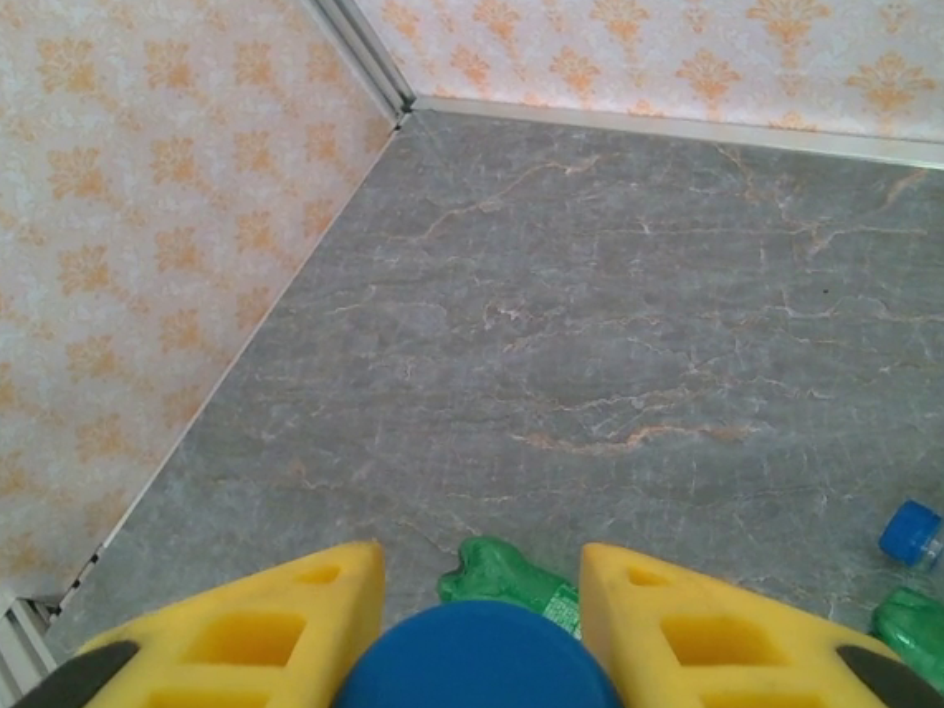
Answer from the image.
If the photo were rotated 180 degrees, would the blue cap at pixel [910, 530] be to the right or left of the green bottle at pixel [495, 571]?
[A] right
[B] left
Answer:
B
Looking from the camera, on which side of the green bottle at pixel [495, 571] would you find the blue cap at pixel [910, 530], left or right?
[A] right
[B] left
Answer:
A
